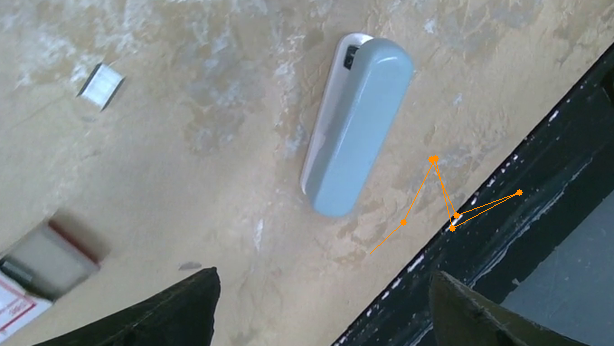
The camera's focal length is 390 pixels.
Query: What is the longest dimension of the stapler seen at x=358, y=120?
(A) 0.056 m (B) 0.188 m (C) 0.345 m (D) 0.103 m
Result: D
